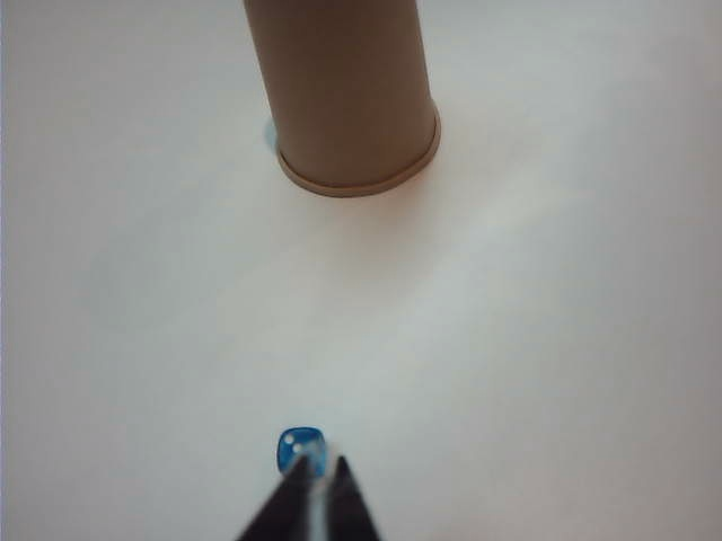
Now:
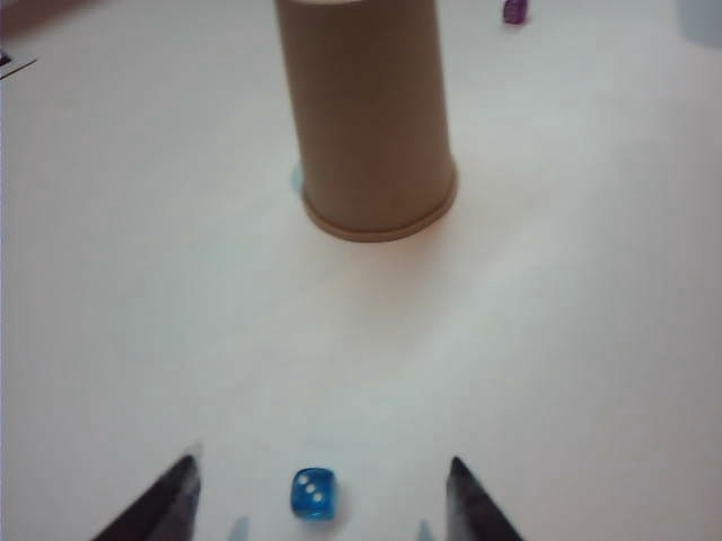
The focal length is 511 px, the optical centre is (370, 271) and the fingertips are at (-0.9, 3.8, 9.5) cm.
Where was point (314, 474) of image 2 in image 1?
[300, 433]
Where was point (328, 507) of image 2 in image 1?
[316, 465]
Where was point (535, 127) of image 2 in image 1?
[520, 70]
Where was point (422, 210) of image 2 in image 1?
[404, 160]
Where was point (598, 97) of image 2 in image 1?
[587, 35]
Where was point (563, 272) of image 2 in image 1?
[552, 217]
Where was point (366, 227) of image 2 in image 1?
[345, 181]
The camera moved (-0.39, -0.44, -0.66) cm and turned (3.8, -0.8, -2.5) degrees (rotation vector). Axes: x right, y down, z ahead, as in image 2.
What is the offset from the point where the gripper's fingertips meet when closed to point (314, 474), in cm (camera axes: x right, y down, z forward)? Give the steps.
In image 1: (300, 433)
Lens distortion: small
Corrected for the turn = (300, 433) rotated by (-3.8, 0.8, 2.5) degrees = (298, 468)
Shift in x = 298 - 314 = -16 px
Pixels from centre = 298 - 370 = -72 px
Depth = (focal length × move right - pixels from centre × move ahead) / shift = (511 × (-0.39) - (-72) × (-0.66)) / (-16) = (-199.29 - 47.52) / (-16) = -246.81 / (-16) = 15.4 cm
Right of the camera = (x - centre x) × depth / focal length = (314 - 370) × 15.4 / 511 = -1.7 cm
Down from the camera = (y - centre y) × depth / focal length = (474 - 271) × 15.4 / 511 = 6.1 cm
Offset = (right, down, depth) - fingertips = (-1.7, 6.1, 15.4) - (-0.9, 3.8, 9.5) = (-0.8, 2.3, 5.9) cm
Is that point where the fingertips would close? no
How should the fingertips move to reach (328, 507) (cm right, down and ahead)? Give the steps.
In image 1: (316, 465)
Lens distortion: small
Corrected for the turn = (316, 465) rotated by (-3.8, 0.8, 2.5) degrees = (312, 502)
Shift in x = 312 - 328 = -16 px
Pixels from centre = 312 - 370 = -58 px
Depth = (focal length × move right - pixels from centre × move ahead) / shift = (511 × (-0.39) - (-58) × (-0.66)) / (-16) = (-199.29 - 38.28) / (-16) = -237.57 / (-16) = 14.8 cm
Right of the camera = (x - centre x) × depth / focal length = (328 - 370) × 14.8 / 511 = -1.2 cm
Down from the camera = (y - centre y) × depth / focal length = (507 - 271) × 14.8 / 511 = 6.8 cm
Offset = (right, down, depth) - fingertips = (-1.2, 6.8, 14.8) - (-0.9, 3.8, 9.5) = (-0.3, 3.0, 5.3) cm
Is that point where the fingertips would close? no
